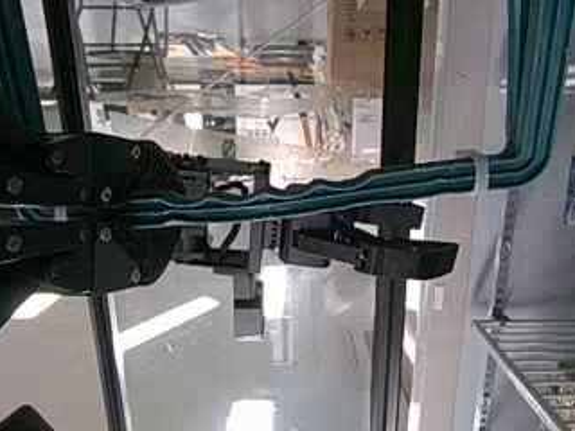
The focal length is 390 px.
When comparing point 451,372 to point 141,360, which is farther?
point 141,360

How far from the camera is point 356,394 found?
0.58 m

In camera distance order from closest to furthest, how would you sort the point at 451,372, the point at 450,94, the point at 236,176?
the point at 236,176 → the point at 450,94 → the point at 451,372

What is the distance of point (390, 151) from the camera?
1.498 ft

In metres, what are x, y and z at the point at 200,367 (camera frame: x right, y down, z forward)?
(-0.133, 0.232, 0.601)

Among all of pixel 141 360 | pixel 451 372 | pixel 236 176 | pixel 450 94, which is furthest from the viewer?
pixel 141 360

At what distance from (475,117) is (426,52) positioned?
93 mm

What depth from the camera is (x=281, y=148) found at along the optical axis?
521mm

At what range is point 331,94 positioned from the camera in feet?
1.63

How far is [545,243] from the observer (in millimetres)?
463

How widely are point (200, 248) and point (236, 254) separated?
3.4cm

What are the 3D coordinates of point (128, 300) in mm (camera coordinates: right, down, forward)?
(-234, 126, 586)

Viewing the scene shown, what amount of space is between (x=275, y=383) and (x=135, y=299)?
0.24m

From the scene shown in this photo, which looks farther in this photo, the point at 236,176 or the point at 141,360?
the point at 141,360

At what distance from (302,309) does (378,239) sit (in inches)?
10.64

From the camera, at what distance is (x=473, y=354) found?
506 mm

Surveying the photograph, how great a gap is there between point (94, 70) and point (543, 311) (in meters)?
0.67

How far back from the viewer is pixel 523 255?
0.47 m

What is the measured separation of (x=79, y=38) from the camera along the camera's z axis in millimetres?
514

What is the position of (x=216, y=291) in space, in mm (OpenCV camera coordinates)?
(-102, 110, 568)

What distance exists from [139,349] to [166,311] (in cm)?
8.1

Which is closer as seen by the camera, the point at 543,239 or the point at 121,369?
the point at 543,239

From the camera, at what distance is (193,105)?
0.52m
